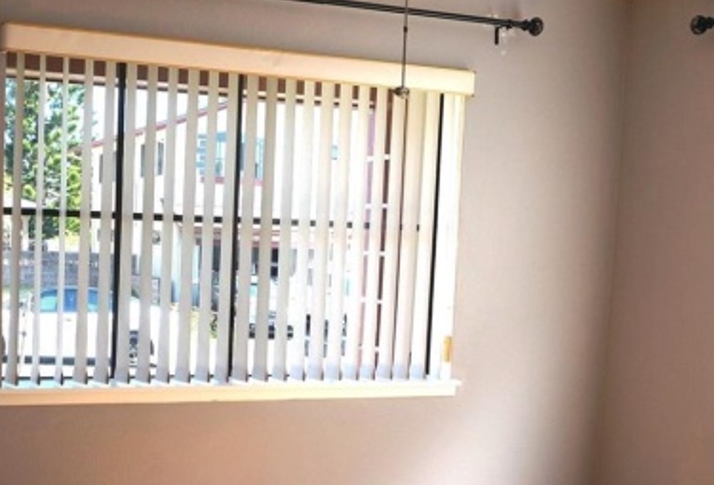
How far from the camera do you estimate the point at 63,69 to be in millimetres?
3448

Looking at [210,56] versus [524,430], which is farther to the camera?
[524,430]

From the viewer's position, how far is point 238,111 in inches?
148

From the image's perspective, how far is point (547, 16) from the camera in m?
4.45

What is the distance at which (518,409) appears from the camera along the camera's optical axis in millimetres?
4401

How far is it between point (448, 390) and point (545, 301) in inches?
24.1

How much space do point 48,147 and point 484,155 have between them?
181 centimetres

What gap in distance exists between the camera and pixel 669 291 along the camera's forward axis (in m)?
4.32

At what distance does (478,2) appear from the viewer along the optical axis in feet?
14.1

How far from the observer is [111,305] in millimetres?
3530

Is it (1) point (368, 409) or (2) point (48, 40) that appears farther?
(1) point (368, 409)

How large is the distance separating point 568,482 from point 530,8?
2.03 meters

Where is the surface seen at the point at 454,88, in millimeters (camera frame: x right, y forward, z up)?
(370, 4167, 601)

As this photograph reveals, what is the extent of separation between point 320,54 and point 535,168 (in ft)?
3.63

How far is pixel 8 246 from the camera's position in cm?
337

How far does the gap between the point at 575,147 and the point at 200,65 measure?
174 cm

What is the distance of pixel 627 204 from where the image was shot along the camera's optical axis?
458cm

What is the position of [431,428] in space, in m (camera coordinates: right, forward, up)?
(0.30, 4.19, -0.77)

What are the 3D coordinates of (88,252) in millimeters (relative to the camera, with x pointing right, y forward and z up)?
(-942, 3460, -30)

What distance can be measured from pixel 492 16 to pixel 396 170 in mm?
773
